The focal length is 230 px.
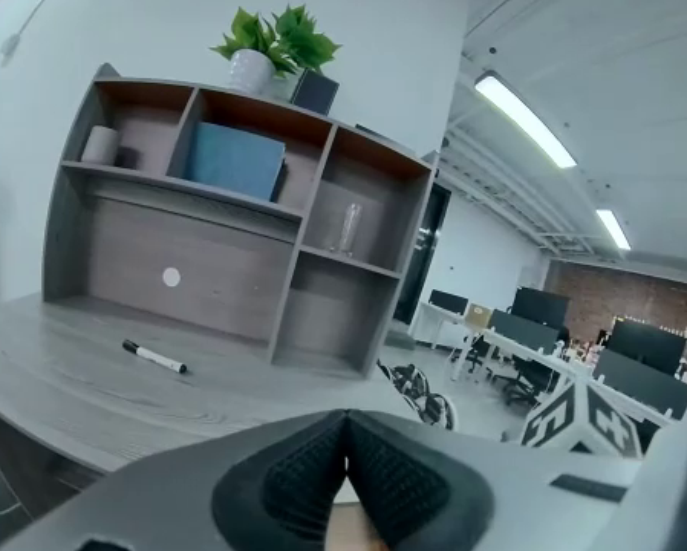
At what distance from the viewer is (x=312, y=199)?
1.512 feet

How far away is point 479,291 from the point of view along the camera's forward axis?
12.571 ft

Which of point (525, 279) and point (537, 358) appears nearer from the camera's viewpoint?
point (537, 358)

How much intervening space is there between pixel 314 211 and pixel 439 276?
3.44m

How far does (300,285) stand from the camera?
610mm

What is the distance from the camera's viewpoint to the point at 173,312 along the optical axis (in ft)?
1.75

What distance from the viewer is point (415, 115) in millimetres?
624

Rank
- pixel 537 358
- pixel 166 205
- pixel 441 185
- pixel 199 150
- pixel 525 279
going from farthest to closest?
pixel 525 279, pixel 441 185, pixel 537 358, pixel 166 205, pixel 199 150

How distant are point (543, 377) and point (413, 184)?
2.77 m

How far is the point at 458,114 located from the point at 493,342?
7.939ft

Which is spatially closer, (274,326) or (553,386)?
(274,326)

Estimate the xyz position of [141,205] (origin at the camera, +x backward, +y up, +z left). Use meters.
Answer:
(-0.478, 0.192, 0.518)

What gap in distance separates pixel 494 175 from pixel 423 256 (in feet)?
5.17

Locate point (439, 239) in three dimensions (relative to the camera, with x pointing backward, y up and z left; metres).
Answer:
(-3.542, 0.595, -1.539)

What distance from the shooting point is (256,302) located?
23.11 inches

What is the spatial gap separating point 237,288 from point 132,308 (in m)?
0.31

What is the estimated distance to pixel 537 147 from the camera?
1928 millimetres

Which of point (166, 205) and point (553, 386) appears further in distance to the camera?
point (553, 386)

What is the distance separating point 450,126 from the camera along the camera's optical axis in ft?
7.07

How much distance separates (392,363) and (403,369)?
47.98 inches

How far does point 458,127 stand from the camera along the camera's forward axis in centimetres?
220.5

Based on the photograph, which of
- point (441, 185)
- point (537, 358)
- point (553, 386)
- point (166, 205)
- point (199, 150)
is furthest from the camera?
point (441, 185)

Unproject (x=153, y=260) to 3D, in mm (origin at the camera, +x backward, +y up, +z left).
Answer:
(-509, 48, 496)
